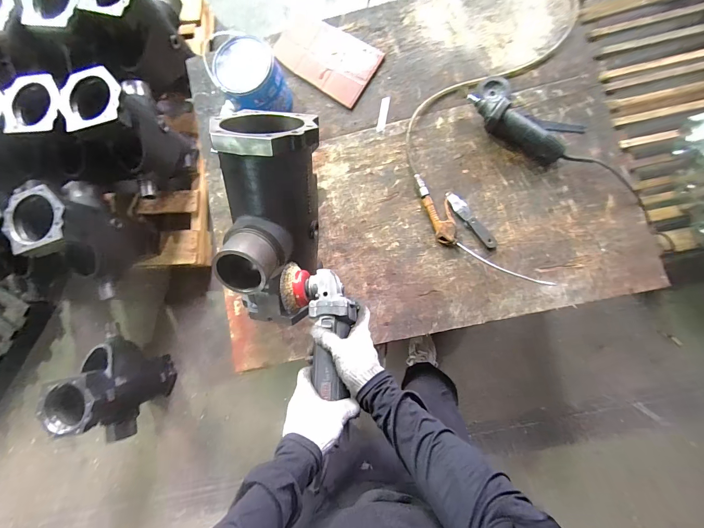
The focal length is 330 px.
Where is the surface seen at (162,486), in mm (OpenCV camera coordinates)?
(-817, 959, 1413)

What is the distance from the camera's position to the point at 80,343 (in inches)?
61.76

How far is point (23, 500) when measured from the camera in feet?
4.911

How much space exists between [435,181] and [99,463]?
73.03 inches

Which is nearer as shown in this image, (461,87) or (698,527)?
(461,87)

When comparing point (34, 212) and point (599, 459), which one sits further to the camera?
point (599, 459)

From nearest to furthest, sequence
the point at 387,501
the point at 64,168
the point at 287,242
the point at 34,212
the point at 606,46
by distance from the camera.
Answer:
the point at 387,501
the point at 287,242
the point at 34,212
the point at 64,168
the point at 606,46

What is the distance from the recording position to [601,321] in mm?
1326

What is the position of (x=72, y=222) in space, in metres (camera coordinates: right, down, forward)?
(-0.889, -0.133, 1.044)

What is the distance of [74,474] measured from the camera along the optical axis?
57.88 inches

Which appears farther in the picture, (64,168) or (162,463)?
(162,463)

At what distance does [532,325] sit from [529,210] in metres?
0.712

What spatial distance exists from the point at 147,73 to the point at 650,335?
212.3 centimetres

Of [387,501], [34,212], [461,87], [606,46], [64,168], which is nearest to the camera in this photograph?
[387,501]

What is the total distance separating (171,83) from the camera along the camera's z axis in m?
1.271

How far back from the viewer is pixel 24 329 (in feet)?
4.793

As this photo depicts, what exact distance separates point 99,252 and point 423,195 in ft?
3.505

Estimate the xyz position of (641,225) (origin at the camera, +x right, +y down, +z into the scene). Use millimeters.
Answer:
(733, -97, 829)

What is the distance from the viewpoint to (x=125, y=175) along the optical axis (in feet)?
3.758

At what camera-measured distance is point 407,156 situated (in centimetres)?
89.2

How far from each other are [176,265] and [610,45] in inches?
81.16

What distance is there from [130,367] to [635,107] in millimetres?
2339

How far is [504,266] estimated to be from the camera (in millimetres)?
856
